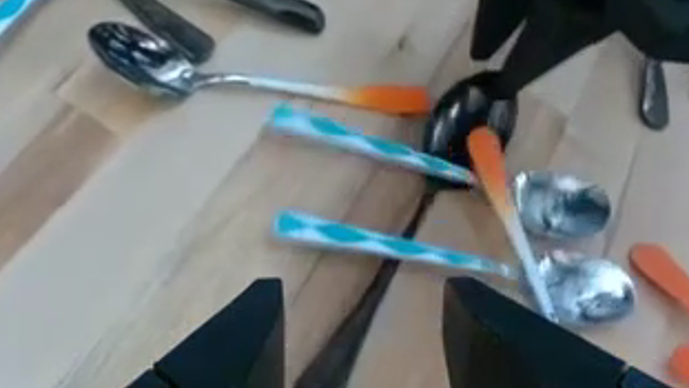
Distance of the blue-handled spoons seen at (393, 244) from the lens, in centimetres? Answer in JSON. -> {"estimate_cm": 33.0}
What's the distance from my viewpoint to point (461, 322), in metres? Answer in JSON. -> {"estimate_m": 0.097}
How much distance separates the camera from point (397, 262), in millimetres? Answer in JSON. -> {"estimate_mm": 329}
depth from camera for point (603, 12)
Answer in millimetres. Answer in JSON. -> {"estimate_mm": 288}
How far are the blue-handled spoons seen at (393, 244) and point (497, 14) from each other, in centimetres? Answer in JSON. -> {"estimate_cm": 12.5}
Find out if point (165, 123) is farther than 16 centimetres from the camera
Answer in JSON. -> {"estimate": true}
